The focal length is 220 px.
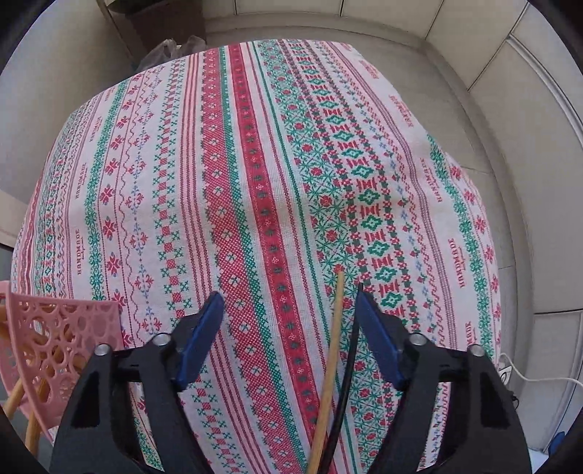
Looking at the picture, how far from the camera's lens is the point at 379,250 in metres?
0.140

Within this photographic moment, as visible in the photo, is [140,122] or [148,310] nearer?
[148,310]

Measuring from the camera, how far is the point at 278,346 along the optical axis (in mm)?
123

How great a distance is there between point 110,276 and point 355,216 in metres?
0.185

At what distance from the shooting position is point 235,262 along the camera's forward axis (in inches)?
5.26

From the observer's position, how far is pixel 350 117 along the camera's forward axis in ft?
0.518

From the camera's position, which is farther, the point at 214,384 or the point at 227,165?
the point at 227,165

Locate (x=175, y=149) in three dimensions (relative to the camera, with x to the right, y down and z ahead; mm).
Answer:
(-88, -68, 145)

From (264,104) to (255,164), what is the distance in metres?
0.060

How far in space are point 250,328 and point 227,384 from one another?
4.2cm

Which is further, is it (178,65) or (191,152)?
(178,65)

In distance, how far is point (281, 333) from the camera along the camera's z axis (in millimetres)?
125

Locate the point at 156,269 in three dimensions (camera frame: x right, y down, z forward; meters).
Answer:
(-0.090, 0.021, 0.129)

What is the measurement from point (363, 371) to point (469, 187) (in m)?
0.190

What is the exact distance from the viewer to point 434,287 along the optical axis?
0.135 m

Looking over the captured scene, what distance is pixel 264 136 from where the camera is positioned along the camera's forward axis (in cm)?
14.9

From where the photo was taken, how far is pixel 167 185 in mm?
137

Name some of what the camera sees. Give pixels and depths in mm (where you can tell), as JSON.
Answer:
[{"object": "black chopstick", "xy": [348, 365], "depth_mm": 120}, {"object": "wooden chopstick", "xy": [330, 368], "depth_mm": 119}, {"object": "pink perforated holder", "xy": [55, 343]}, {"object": "patterned tablecloth", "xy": [255, 182], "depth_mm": 138}]
